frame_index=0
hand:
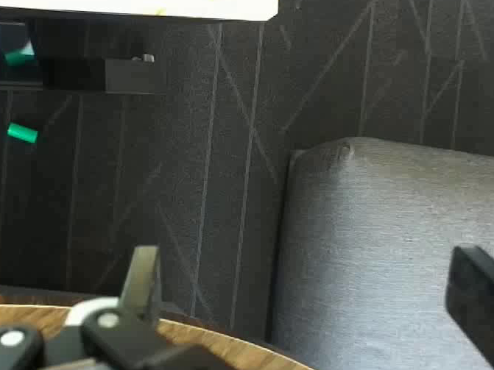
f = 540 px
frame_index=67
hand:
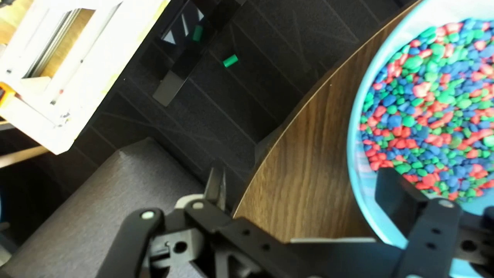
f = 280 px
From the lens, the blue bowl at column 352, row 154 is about 19.7cm away.
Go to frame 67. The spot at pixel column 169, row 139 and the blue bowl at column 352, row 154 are 118.6cm apart.
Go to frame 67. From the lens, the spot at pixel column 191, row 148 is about 130.7cm away.
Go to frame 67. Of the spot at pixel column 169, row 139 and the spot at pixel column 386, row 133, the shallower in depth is the spot at pixel column 386, row 133.
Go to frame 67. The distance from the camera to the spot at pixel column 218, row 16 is 109.6cm.
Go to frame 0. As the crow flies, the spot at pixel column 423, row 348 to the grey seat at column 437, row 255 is 19.0cm.
